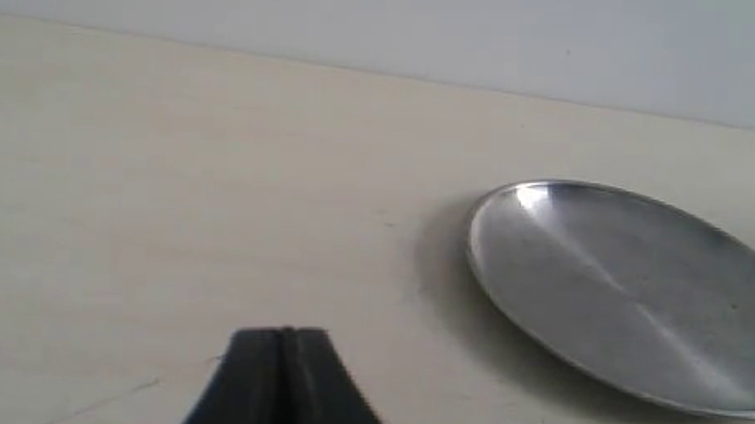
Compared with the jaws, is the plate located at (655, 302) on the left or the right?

right

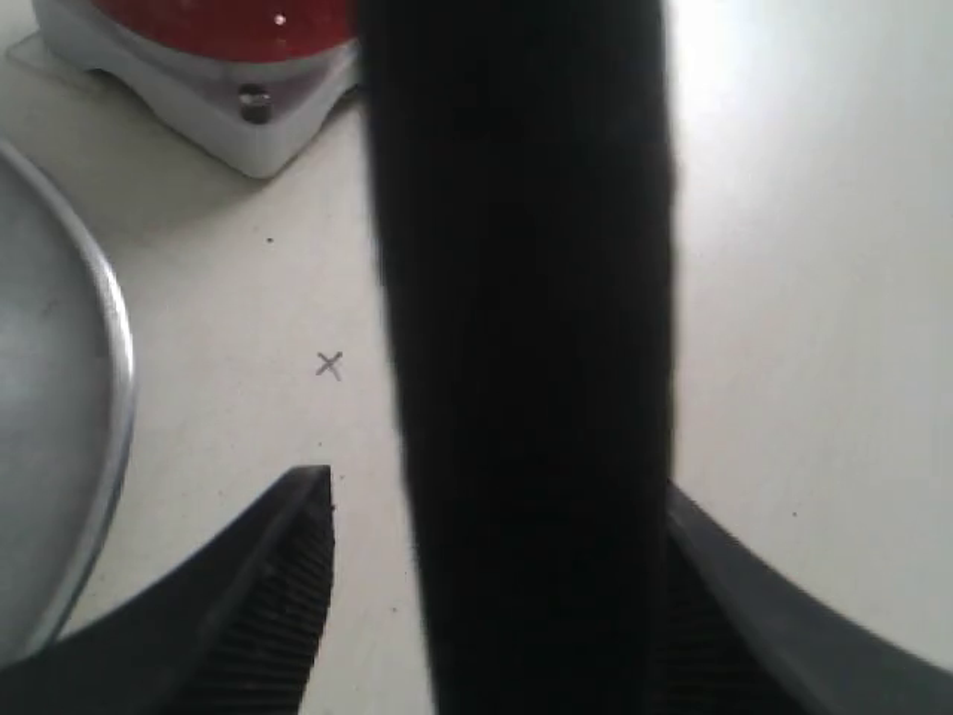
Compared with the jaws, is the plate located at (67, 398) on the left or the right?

left

